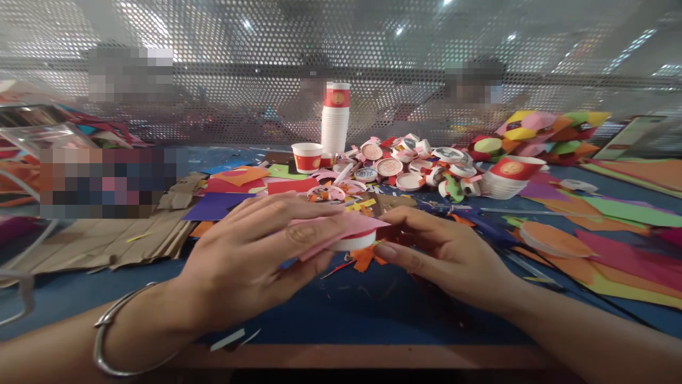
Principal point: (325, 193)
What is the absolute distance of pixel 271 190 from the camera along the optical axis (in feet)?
1.15

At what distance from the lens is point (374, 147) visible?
0.39m

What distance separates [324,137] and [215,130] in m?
0.39

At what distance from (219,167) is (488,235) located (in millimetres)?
562

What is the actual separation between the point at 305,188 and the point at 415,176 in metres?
0.24

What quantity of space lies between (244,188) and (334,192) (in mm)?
180

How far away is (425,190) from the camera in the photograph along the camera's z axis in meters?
0.37

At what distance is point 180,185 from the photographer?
331 mm

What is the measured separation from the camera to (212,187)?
0.34 metres

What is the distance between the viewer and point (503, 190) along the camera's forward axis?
33.7cm

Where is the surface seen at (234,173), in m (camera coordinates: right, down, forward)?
(-0.207, -0.062, 0.394)

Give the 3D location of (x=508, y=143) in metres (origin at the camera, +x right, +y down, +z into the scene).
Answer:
(0.507, -0.186, 0.476)

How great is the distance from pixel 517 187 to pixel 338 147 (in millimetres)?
407

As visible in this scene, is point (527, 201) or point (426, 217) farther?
point (527, 201)

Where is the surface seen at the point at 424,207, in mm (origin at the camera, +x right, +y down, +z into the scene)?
(169, 29, 294)

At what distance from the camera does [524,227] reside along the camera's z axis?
10.47 inches

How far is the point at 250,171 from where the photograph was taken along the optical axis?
403 mm

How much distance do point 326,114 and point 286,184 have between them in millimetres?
265

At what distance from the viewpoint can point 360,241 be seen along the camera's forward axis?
0.434 ft
